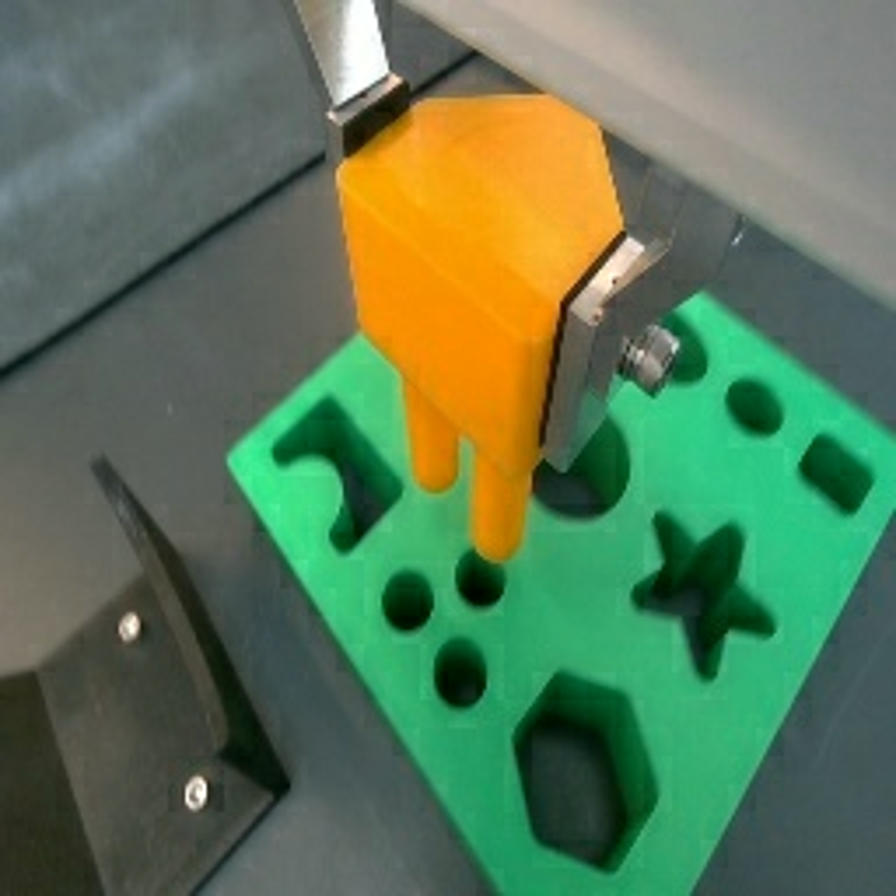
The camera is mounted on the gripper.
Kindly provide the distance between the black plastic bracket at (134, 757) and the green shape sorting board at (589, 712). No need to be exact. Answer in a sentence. A straight line from the black plastic bracket at (134, 757) to the green shape sorting board at (589, 712) would be 21 centimeters long.
